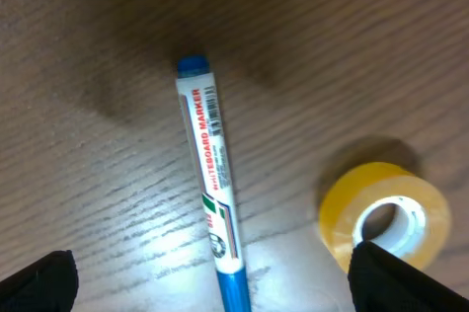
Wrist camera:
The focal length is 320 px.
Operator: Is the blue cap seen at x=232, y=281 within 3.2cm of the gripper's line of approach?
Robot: nope
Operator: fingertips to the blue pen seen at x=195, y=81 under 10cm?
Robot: yep
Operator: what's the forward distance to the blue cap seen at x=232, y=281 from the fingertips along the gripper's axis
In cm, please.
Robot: 4.7cm
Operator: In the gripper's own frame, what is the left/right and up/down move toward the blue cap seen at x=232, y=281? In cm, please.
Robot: right by 1.3cm; down by 5.1cm
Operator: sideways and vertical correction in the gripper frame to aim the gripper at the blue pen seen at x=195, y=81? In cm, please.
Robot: left by 0.5cm; up by 4.6cm
